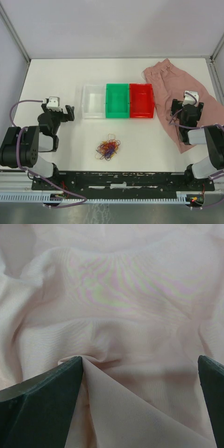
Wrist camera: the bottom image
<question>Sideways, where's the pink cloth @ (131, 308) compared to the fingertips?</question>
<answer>left by 0.8 centimeters</answer>
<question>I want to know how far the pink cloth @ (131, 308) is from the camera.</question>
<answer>18.6 centimeters</answer>
